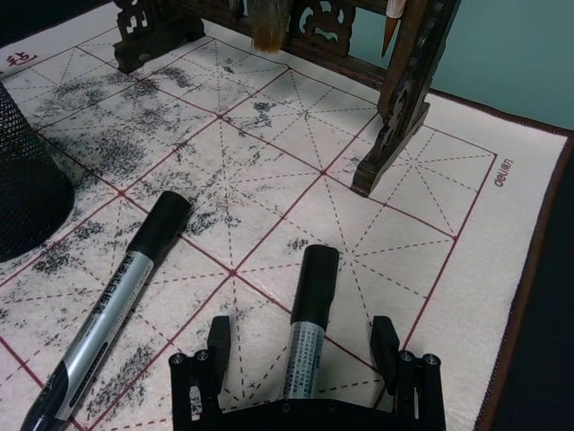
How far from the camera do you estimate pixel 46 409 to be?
0.147m

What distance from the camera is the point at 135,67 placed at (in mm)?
327

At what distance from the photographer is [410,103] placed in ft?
0.724

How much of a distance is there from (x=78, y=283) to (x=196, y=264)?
0.218ft

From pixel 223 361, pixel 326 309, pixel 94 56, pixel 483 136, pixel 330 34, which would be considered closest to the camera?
pixel 223 361

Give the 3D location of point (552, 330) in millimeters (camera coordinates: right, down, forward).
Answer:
(140, 61, 185)

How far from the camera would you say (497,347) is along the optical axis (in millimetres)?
181

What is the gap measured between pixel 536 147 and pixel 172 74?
0.316m

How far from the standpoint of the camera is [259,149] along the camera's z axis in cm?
26.6

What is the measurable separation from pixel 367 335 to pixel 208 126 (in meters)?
0.196

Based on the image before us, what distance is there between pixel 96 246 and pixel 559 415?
25.7 cm

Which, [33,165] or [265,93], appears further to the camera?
[265,93]

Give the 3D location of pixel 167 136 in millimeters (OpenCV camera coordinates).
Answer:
(-93, -62, 272)

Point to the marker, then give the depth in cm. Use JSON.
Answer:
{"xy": [310, 304], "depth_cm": 17.6}

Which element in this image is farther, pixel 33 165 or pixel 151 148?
pixel 151 148

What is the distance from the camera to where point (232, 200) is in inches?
9.32

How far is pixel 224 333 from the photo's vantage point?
15.3 cm

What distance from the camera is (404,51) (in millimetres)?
200
